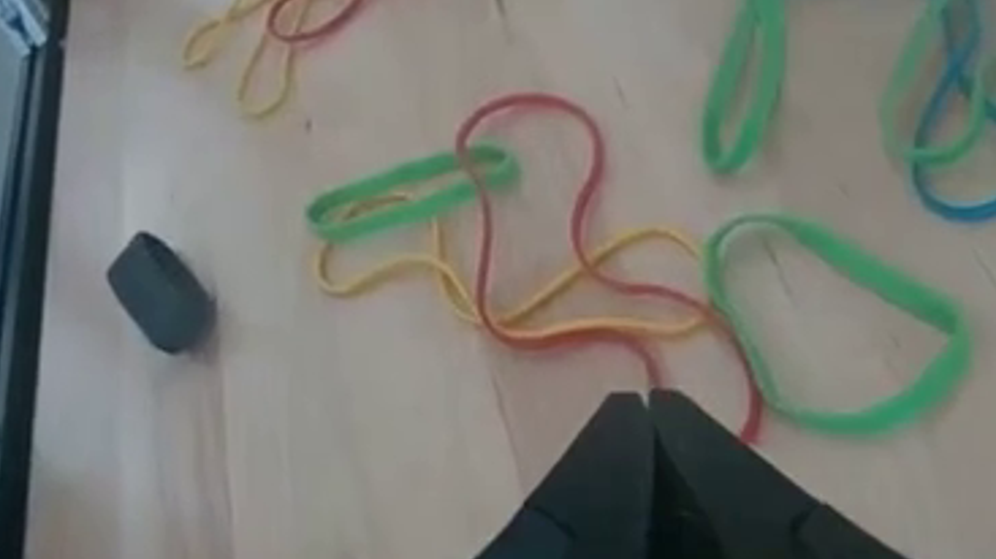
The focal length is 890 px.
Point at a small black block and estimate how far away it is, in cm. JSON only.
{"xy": [166, 299], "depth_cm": 30.4}
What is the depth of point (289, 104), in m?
0.351
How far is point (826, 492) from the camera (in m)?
0.192
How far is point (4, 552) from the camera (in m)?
0.302
